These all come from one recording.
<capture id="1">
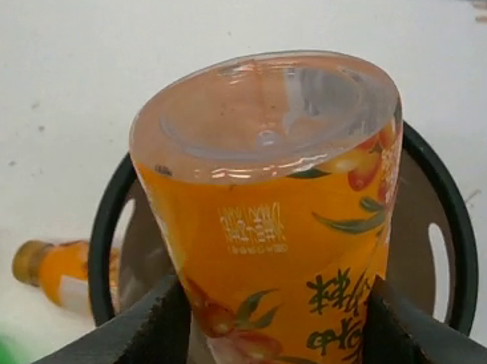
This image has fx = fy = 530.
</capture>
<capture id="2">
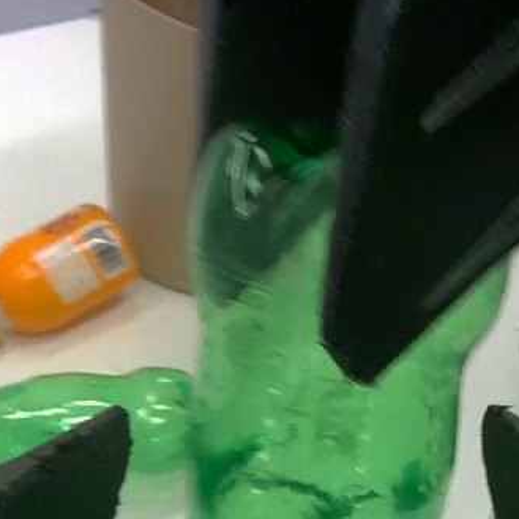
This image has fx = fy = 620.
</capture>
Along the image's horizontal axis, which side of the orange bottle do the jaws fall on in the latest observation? Right
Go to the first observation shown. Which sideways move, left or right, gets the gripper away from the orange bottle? Right
